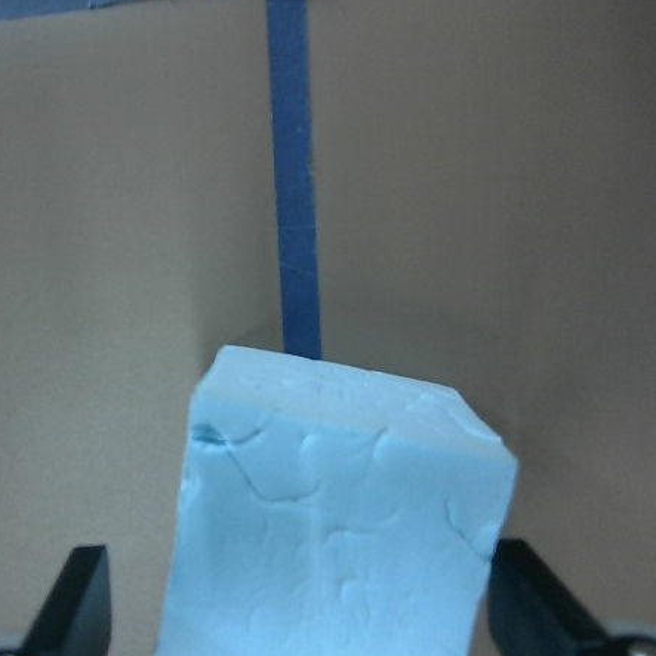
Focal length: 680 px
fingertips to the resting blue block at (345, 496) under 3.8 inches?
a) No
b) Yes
b) Yes
